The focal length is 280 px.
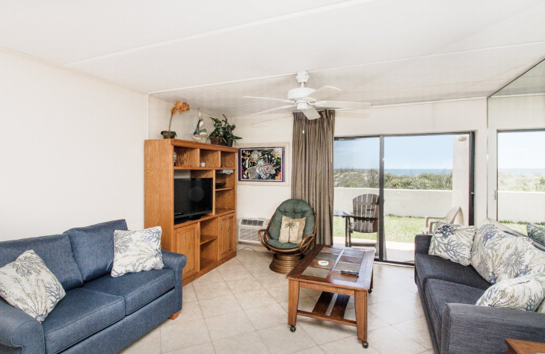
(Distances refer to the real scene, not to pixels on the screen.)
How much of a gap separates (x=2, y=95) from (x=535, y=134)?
4.67 metres

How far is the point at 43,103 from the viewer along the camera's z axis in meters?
2.60

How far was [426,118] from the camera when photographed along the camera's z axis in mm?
4015

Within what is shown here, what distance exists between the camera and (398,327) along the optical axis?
260cm

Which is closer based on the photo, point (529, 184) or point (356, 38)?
point (356, 38)

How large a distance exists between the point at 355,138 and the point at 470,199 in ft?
6.10

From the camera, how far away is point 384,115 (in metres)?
4.22

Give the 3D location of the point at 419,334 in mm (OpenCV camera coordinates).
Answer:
(1339, 1435, 2488)

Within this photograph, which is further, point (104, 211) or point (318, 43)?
point (104, 211)

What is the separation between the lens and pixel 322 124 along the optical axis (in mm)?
4518

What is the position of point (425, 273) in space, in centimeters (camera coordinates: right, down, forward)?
(153, 97, 274)

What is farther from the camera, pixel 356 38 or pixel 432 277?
pixel 432 277

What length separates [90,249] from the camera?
257 centimetres

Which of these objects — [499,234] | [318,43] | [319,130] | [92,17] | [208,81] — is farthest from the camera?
[319,130]

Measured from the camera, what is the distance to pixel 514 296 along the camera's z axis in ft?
5.31

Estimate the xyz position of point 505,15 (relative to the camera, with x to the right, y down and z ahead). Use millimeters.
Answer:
(1505, -1048, 1755)

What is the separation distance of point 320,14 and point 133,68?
6.39 feet

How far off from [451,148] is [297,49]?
3.03 metres

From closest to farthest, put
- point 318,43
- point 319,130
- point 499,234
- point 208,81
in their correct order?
1. point 318,43
2. point 499,234
3. point 208,81
4. point 319,130

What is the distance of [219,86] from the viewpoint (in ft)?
10.9

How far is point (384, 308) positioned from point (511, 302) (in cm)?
151

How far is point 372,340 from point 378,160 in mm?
2672

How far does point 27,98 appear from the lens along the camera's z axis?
2.49m
